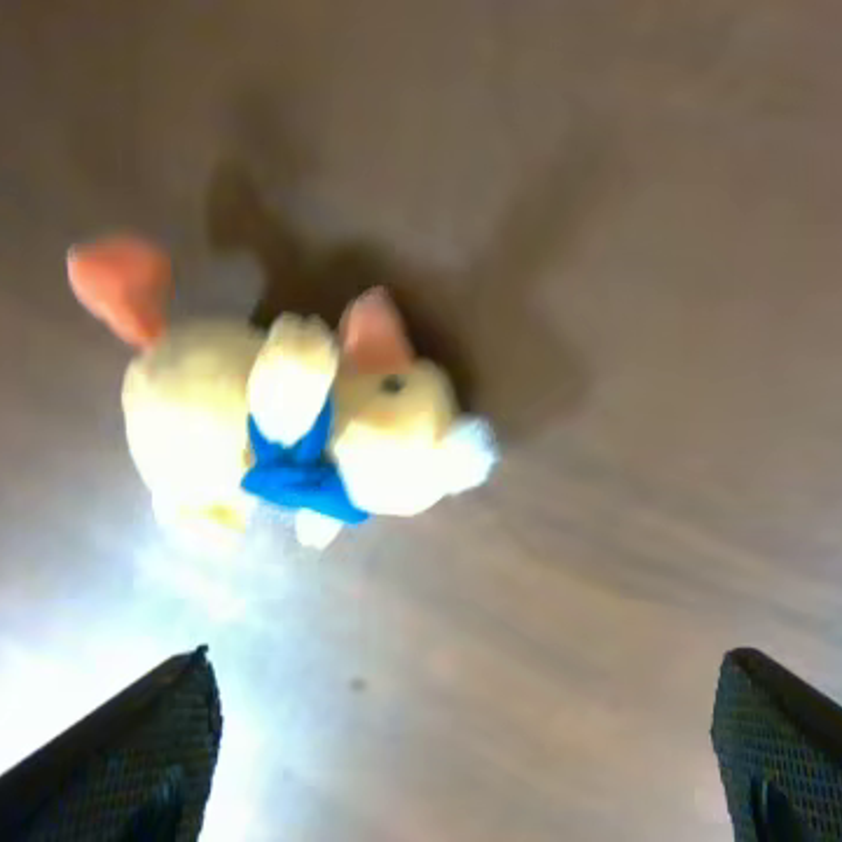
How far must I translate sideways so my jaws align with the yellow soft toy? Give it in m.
Left by 0.050 meters.

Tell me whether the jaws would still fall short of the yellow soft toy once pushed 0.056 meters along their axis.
Yep.

